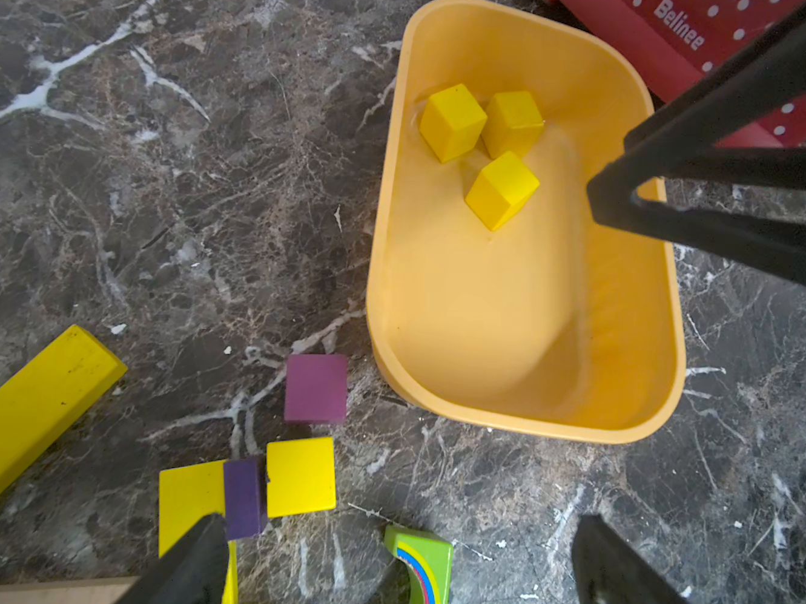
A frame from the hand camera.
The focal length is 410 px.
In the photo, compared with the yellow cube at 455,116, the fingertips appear lower.
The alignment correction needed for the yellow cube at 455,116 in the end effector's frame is 0.036 m right and 0.071 m up.
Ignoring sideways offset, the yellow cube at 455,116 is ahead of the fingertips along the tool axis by 0.228 m.
